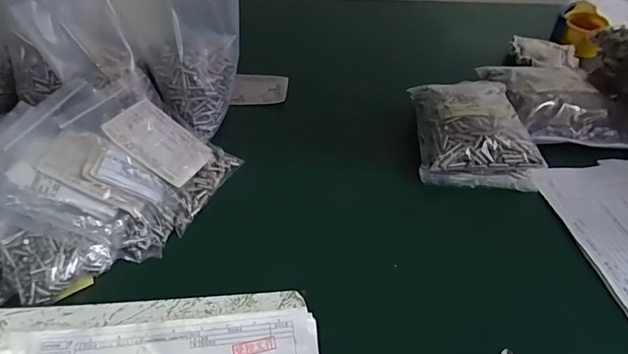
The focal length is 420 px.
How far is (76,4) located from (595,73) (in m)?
0.821

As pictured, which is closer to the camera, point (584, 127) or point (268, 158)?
point (584, 127)

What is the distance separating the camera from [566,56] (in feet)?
2.569

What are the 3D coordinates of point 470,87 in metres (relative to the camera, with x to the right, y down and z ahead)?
(0.230, -0.132, 0.631)

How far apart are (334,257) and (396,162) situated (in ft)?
0.641

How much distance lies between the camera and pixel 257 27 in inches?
29.41

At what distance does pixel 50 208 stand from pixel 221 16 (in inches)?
12.89

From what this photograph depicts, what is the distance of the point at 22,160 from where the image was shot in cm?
41.1

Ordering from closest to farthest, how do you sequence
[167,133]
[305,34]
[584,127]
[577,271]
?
[577,271] → [167,133] → [584,127] → [305,34]

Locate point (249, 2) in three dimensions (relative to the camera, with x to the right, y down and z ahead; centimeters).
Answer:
(-11.4, -30.8, 73.6)

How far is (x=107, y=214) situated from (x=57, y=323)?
0.440 feet

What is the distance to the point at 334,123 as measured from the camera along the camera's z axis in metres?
0.717

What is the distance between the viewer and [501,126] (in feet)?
1.807

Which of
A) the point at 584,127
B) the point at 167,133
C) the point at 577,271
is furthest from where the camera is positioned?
the point at 584,127

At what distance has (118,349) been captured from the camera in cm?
32.1

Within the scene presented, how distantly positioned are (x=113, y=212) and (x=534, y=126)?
0.569 m

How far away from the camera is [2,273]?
39.6 cm

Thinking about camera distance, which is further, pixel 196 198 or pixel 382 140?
pixel 382 140

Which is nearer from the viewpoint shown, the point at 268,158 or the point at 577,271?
the point at 577,271

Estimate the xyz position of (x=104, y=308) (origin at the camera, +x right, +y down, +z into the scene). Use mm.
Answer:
(-173, 108, 346)

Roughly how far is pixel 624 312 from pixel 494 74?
422mm

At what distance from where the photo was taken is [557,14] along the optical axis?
0.846 meters

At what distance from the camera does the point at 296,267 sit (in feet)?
2.423
